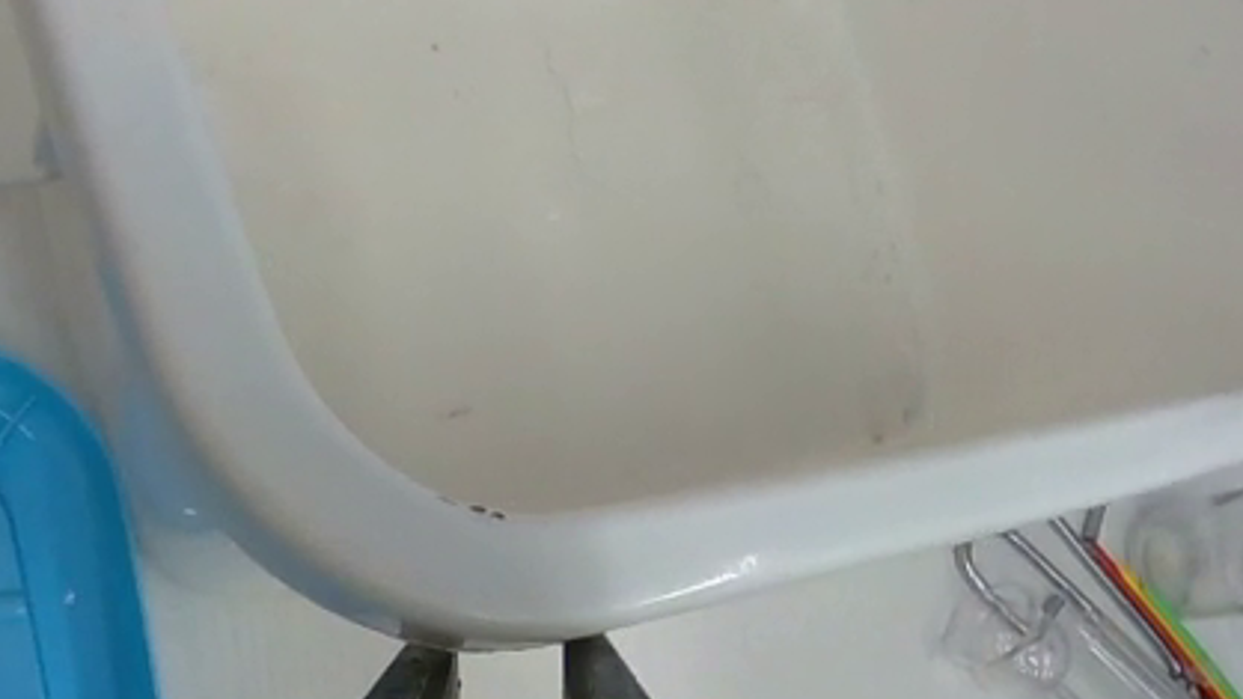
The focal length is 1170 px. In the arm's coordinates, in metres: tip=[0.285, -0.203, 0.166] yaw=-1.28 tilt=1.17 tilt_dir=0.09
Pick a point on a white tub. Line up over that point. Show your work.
White tub: pixel (640, 206)
Where the gripper would land: (504, 652)
Error right in the picture ≈ 0.114 m
Error up in the picture ≈ 0.160 m
Picture right, in the arm's axes = (cos(yaw), sin(yaw)) = (cos(-1.28), sin(-1.28)) = (0.287, -0.958)
Picture up, in the arm's axes = (-sin(yaw), cos(yaw)) = (0.958, 0.287)
Move = error right × picture right + error up × picture up = 0.114 × (0.287, -0.958) + 0.160 × (0.958, 0.287) = (0.186, -0.063) m
New position = tip + move = (0.285, -0.203) + (0.186, -0.063) = (0.471, -0.266) m
Length of the move = √(0.186² + (-0.063)²) = 0.196 m
Lined up before moving (within 0.02 m)? 0.196 ≥ 0.02, so no
